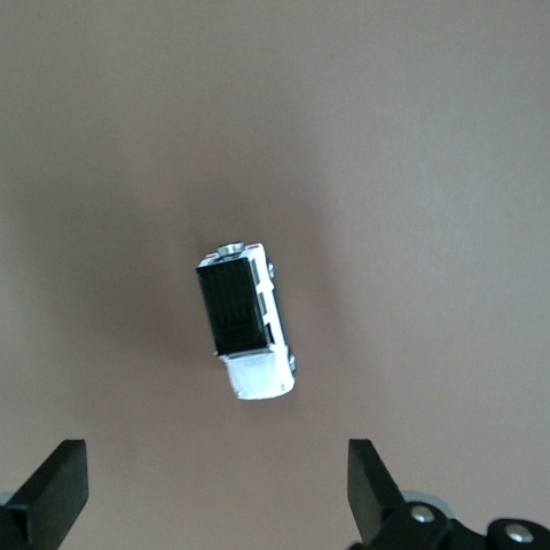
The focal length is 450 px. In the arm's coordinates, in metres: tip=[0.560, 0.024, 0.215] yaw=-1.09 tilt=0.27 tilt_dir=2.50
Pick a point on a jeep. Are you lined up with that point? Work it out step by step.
Jeep: pixel (245, 334)
Spot straight below the gripper: (296, 302)
Gap right in the image ≈ -0.030 m
Gap up in the image ≈ -0.012 m
Image right, in the arm's axes = (cos(yaw), sin(yaw)) = (cos(-1.09), sin(-1.09)) = (0.462, -0.887)
Image up, in the arm's axes = (-sin(yaw), cos(yaw)) = (0.887, 0.462)
Move = gap right × image right + gap up × image up = -0.030 × (0.462, -0.887) + (-0.012) × (0.887, 0.462) = (-0.025, 0.021) m
Target = tip + move = (0.560, 0.024) + (-0.025, 0.021) = (0.535, 0.045) m
Distance to move = √((-0.025)² + 0.021²) = 0.033 m
Lined up (within 0.02 m)? 0.033 ≥ 0.02, so no
